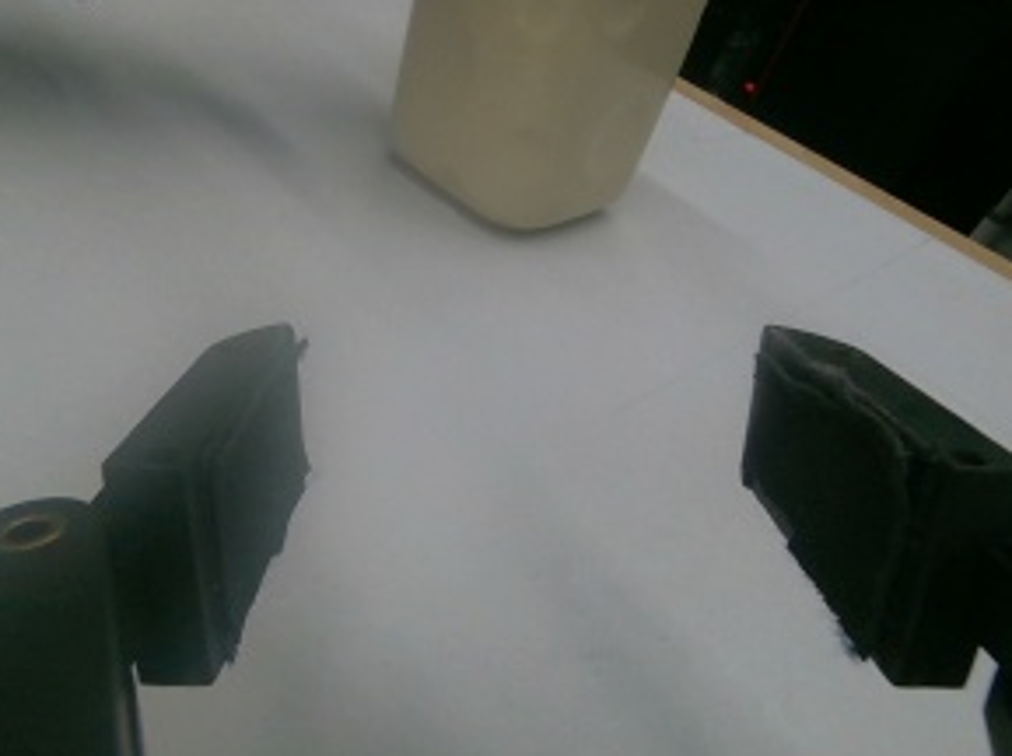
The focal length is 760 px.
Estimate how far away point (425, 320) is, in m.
0.228
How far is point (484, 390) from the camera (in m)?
0.210
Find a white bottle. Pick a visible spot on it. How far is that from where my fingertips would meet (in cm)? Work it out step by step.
Where the fingertips would meet: pixel (524, 400), depth ≈ 11.2 cm
White bottle: pixel (555, 15), depth ≈ 22.6 cm
Ahead = object depth − fingertip depth = 22.6 − 11.2 = 11.4 cm
Right of the fingertips ≈ 1.8 cm
Down from the fingertips ≈ -10.8 cm
Straight-line distance = √(ahead² + right² + down²) = √(11.4² + 1.8² + (-10.8)²) = 15.8 cm
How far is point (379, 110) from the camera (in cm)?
34.0
